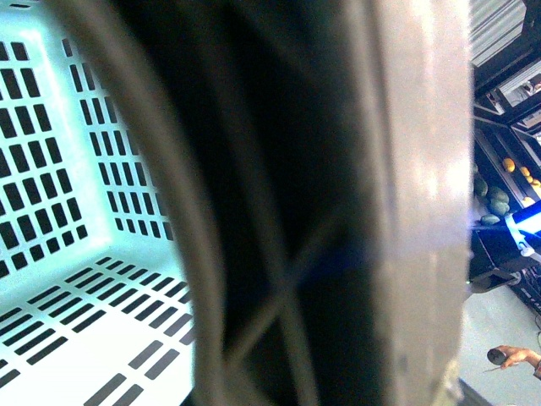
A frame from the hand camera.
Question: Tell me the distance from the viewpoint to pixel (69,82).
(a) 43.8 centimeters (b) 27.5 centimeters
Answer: b

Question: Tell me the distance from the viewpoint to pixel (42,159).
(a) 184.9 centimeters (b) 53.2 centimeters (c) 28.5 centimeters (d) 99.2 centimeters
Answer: c

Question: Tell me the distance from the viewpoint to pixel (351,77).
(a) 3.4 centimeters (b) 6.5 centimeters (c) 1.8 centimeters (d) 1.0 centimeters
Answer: b

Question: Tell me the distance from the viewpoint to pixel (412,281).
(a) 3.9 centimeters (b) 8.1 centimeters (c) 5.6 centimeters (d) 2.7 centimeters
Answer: b

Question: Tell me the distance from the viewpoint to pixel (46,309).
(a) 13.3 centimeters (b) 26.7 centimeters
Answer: b

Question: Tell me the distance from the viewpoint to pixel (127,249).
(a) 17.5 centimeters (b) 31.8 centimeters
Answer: b

